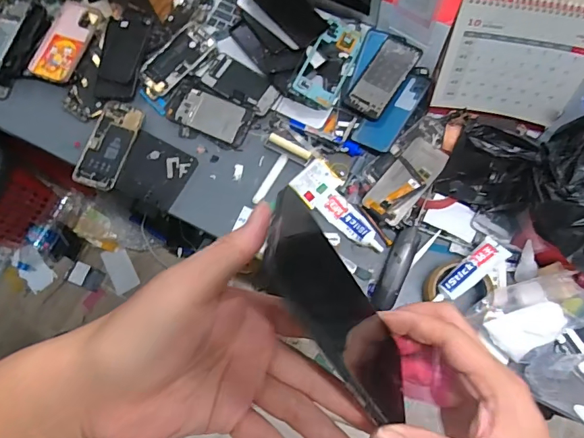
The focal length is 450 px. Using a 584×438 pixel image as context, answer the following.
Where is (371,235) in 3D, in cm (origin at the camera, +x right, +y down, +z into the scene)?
(12.9, 2.7, 71.8)

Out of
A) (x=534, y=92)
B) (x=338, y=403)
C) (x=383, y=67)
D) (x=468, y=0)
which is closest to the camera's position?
(x=338, y=403)

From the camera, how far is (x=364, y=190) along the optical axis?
74.7 centimetres

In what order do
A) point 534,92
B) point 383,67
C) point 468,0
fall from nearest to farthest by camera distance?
point 468,0 → point 534,92 → point 383,67

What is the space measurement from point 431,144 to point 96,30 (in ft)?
2.146

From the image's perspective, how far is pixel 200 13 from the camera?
2.836 ft

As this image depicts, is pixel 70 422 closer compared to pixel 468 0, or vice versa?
pixel 70 422

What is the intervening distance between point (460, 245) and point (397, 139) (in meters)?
0.209

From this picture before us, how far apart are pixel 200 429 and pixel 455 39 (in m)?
0.614

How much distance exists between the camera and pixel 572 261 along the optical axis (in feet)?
1.928

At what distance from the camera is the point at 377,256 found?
0.723 metres

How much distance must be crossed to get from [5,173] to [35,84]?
57.9 centimetres

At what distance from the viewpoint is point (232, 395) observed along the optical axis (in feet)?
0.862

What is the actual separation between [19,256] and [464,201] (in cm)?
138.2

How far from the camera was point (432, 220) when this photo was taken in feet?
2.363

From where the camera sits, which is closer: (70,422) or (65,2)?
(70,422)

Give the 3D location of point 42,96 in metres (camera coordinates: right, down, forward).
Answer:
(-0.459, -0.225, 0.856)

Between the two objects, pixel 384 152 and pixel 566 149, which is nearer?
pixel 566 149

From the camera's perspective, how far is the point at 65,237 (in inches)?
59.41

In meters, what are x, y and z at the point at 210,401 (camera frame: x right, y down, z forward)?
(-0.047, 0.105, 0.261)

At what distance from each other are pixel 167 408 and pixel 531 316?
57.0cm

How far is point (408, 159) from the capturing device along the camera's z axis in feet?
2.448

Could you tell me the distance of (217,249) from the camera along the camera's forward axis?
244 mm
